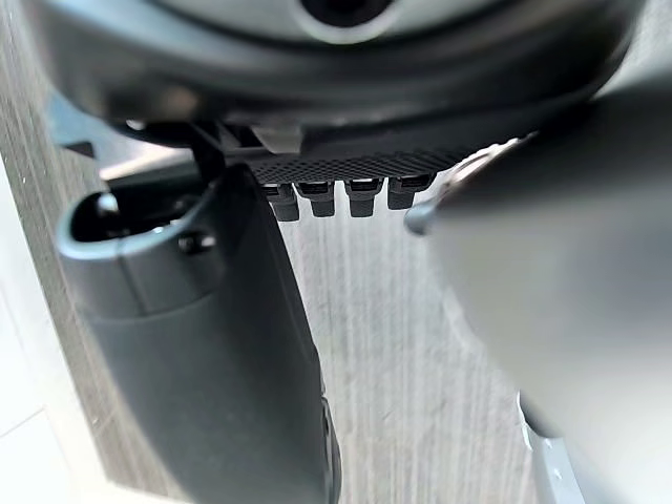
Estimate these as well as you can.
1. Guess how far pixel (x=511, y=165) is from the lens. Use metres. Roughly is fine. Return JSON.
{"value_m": 0.08}
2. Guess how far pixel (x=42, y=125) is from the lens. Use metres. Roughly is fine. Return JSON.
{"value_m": 0.76}
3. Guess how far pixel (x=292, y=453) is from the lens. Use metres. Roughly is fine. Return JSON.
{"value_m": 0.07}
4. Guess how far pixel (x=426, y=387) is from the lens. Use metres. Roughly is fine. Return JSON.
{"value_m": 0.64}
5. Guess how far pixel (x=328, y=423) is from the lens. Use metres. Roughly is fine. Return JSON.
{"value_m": 0.09}
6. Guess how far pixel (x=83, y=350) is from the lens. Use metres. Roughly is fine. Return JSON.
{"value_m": 1.01}
